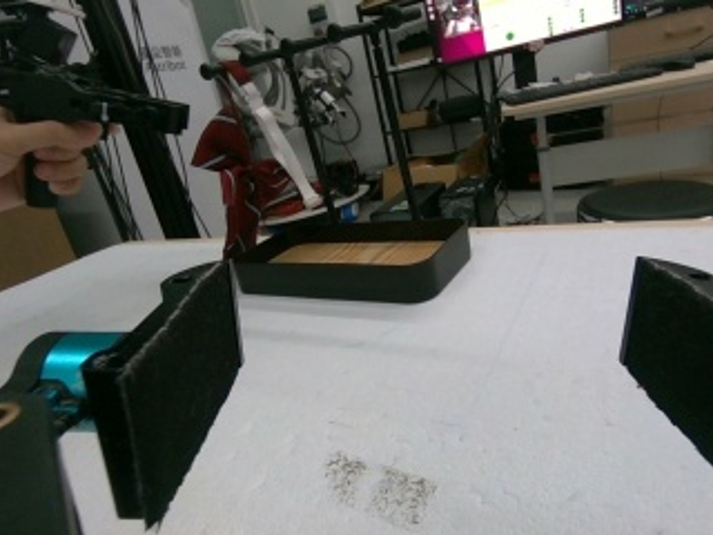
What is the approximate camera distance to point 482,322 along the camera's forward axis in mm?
287

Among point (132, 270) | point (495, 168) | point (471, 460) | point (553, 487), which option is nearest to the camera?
point (553, 487)

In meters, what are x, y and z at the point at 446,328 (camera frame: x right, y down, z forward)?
(0.055, 0.037, 0.289)

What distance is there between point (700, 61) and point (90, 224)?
2250 mm

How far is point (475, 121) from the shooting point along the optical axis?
9.779 ft

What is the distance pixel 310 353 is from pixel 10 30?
326mm

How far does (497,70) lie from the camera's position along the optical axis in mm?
2946

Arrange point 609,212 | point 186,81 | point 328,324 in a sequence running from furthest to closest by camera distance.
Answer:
point 186,81
point 609,212
point 328,324

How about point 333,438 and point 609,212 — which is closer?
point 333,438

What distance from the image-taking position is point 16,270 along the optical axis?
5.781ft

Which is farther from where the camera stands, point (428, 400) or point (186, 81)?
point (186, 81)

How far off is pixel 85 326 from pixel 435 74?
2970 millimetres

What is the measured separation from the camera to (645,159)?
167.8 cm

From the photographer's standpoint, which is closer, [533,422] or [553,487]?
[553,487]

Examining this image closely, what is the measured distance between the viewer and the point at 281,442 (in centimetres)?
22.8

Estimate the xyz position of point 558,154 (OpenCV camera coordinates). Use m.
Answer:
(0.761, -0.423, 1.783)

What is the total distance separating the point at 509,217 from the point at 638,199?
57.20 inches

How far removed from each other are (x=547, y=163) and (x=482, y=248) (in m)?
1.505

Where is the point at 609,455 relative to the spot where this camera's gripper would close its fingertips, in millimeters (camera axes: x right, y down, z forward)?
(80, 61, 62)

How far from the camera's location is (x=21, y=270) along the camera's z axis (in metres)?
1.773

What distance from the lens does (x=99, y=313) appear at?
1.544 feet

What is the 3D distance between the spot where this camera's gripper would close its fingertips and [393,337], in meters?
0.186

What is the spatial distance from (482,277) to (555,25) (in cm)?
152.7

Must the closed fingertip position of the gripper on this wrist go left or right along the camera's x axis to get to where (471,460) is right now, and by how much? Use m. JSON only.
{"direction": "right", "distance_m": 0.031}

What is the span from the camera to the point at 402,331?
300mm

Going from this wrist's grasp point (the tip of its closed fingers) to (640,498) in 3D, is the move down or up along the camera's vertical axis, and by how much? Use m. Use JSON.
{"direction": "down", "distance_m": 0.068}

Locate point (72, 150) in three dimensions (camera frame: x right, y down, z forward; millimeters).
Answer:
(-214, -88, 373)
